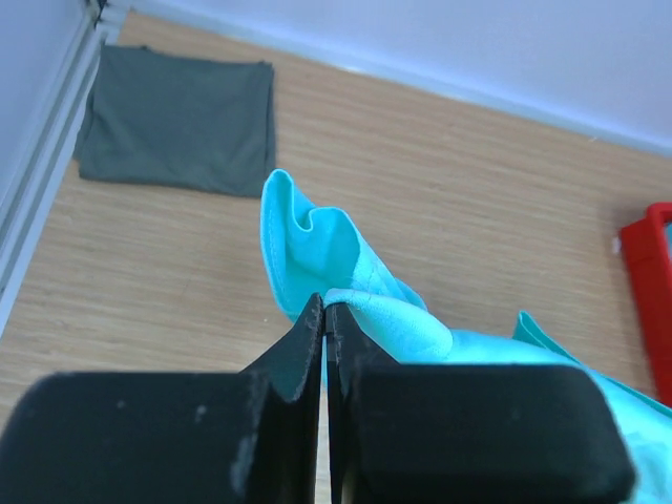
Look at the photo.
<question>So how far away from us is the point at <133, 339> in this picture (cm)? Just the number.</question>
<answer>47.4</answer>
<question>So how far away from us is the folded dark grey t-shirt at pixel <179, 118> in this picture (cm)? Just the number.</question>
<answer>53.5</answer>
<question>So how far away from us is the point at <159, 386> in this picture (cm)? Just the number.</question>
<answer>3.3</answer>
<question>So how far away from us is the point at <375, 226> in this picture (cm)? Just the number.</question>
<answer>57.2</answer>
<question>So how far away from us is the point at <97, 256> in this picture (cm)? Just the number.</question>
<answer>49.1</answer>
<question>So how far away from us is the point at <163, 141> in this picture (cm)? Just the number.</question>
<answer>52.3</answer>
